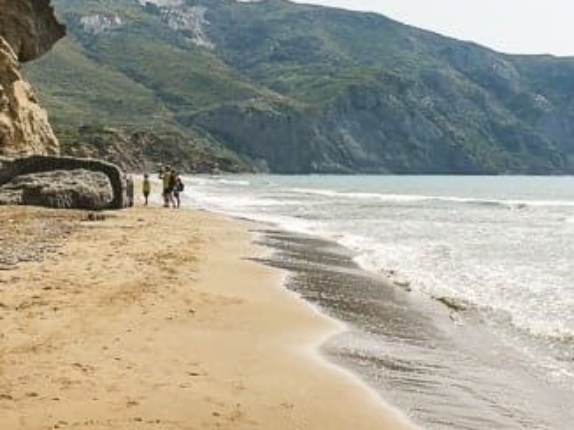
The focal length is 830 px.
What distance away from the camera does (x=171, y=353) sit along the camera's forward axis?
8.41 m

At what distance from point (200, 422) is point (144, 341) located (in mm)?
2619

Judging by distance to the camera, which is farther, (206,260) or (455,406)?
(206,260)

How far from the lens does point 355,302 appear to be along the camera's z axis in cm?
1373

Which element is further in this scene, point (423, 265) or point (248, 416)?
point (423, 265)

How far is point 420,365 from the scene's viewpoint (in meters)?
9.47

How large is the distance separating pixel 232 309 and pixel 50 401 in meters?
5.36

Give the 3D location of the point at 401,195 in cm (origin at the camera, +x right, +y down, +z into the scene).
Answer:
(895, -158, 6626)

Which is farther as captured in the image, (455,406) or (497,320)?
(497,320)

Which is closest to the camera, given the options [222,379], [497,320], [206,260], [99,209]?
[222,379]

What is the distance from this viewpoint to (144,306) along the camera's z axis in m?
10.9

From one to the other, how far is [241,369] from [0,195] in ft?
62.0

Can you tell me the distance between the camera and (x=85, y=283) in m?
12.0

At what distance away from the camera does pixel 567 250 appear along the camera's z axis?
23.9 m

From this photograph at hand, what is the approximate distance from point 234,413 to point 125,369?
1.34m

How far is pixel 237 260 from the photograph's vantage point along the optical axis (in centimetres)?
1799

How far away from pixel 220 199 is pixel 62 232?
1234 inches

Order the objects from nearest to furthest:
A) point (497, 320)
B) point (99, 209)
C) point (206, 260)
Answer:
point (497, 320), point (206, 260), point (99, 209)

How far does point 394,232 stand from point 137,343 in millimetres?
21147

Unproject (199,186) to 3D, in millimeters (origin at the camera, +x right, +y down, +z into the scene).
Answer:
(-7555, -2439, 71398)

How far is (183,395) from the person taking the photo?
694 centimetres

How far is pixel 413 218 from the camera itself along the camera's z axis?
37376 mm

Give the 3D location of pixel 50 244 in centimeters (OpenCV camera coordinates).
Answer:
(-468, 58, 1639)
